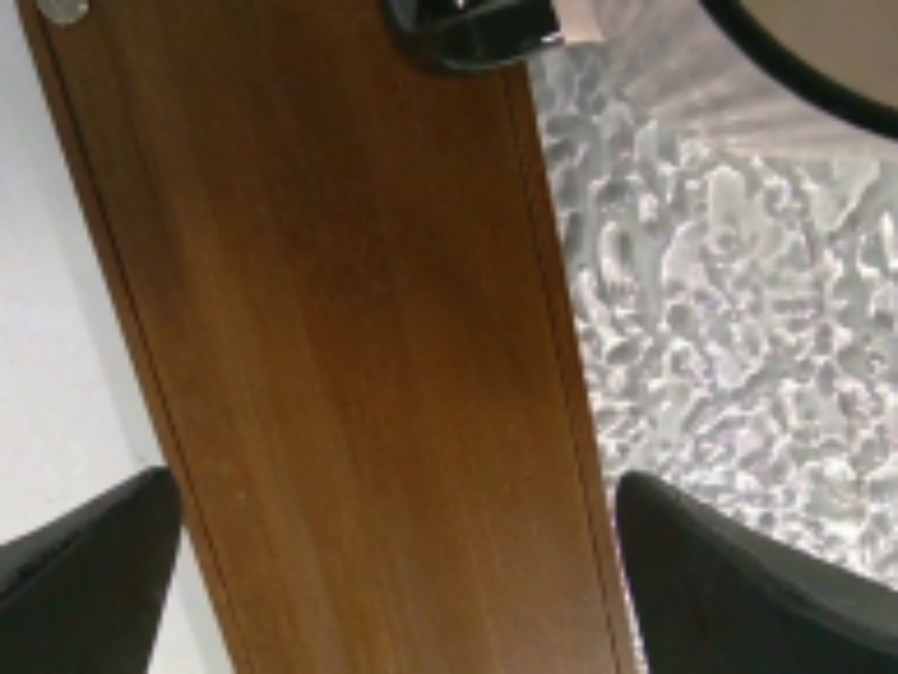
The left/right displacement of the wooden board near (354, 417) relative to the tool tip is 0.9 centimetres to the left.
